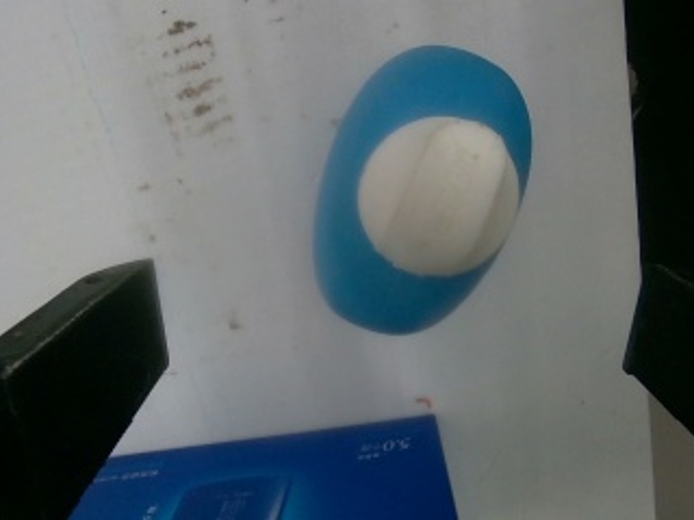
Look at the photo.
Find the depth of the bottle located at (397, 293). In cm, please.
Answer: It's 11.8 cm away.
I need the depth offset of the spot at pixel (649, 105) relative to the spot at pixel (541, 248), please. In cm, please.
Answer: 12.0 cm more distance.
Camera distance of the spot at pixel (590, 100)? In cm, please.
Answer: The spot at pixel (590, 100) sits about 26.2 cm away.
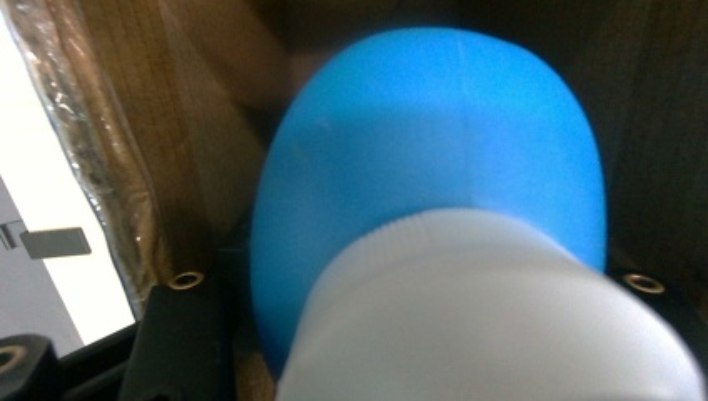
Find the depth of the spot at pixel (34, 291). In cm, please.
Answer: It's 29.5 cm away.
I need the depth offset of the spot at pixel (126, 299) relative to the spot at pixel (59, 162), please. In cm, please.
Answer: 4.3 cm more distance.
Camera distance of the spot at pixel (69, 182)? In cm, please.
Answer: The spot at pixel (69, 182) sits about 24.4 cm away.
